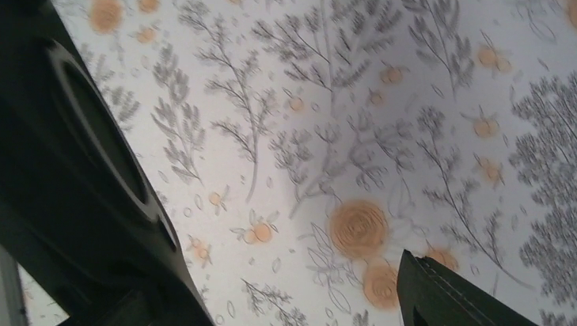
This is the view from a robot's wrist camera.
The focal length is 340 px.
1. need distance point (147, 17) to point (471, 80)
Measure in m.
0.242 m
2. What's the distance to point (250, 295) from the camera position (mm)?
It's about 238 mm away.
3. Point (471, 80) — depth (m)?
Point (471, 80) sits about 0.224 m away.
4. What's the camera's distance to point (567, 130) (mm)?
Point (567, 130) sits about 213 mm away.
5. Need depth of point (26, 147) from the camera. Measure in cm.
It's 5.6 cm away.
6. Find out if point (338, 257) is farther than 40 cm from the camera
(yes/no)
no
